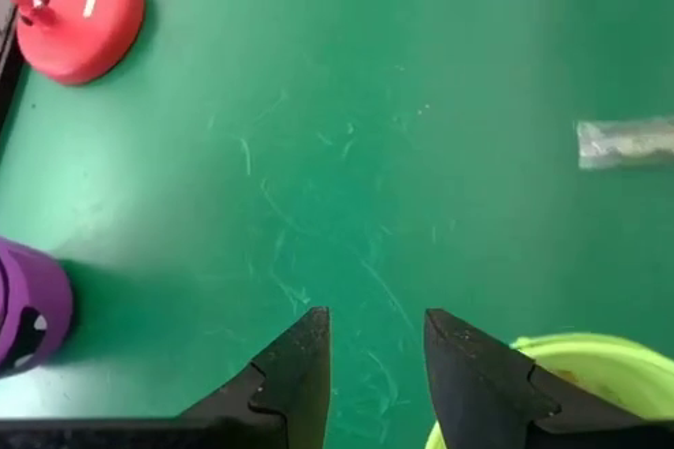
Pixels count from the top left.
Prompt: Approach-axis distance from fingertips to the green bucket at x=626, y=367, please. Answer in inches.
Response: 3.0 inches

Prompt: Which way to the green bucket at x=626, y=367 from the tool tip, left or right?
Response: Right

